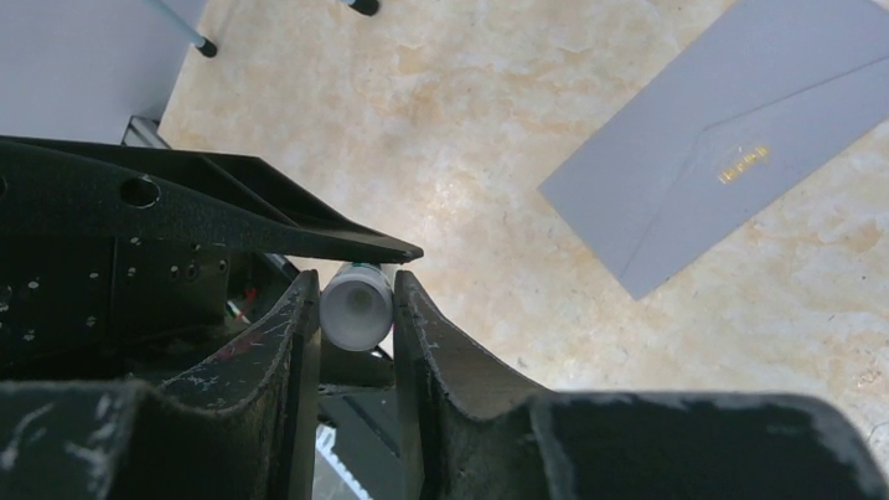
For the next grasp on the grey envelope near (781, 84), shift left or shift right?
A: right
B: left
A
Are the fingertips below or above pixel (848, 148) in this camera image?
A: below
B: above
A
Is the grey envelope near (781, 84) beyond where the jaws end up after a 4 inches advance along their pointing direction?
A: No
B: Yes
B
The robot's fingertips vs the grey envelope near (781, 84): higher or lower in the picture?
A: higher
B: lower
B
